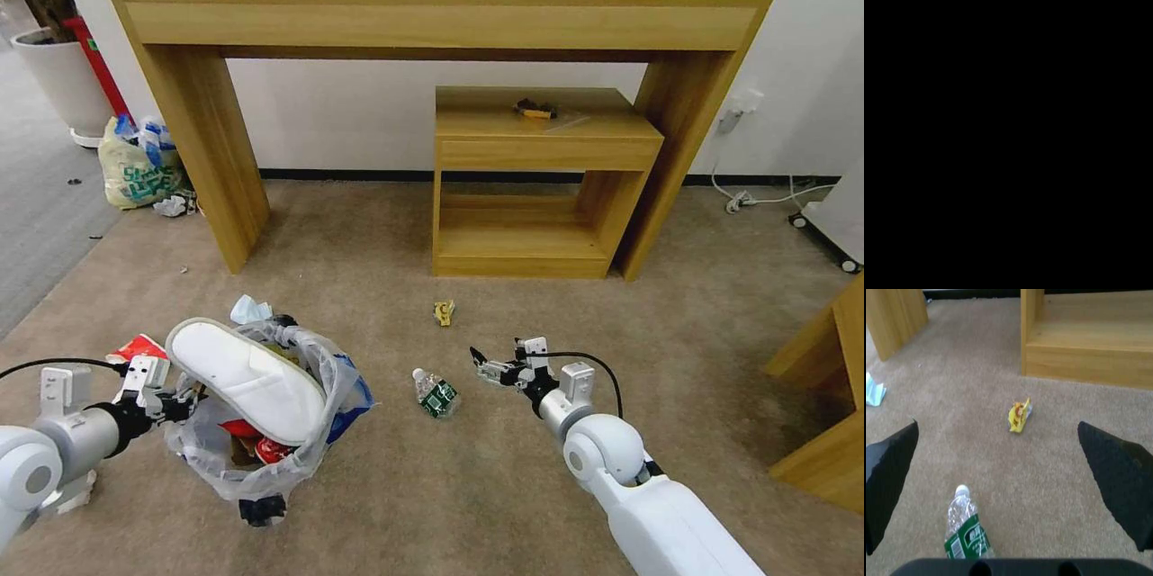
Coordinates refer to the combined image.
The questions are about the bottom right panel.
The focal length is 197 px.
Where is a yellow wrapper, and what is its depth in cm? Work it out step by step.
Position in the image: (1019, 416)
Endpoints: (1010, 431), (1024, 401)
Span in the image = sqrt((1024 - 1010)^2 + (431 - 401)^2) = 33 px
Real span: about 8.9 cm
Distance from the camera = focal length * real span / span in the image = 197 * 8.9 / 33 = 53.1 cm
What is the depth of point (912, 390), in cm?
74.9
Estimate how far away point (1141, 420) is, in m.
0.498
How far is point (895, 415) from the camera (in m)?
0.673
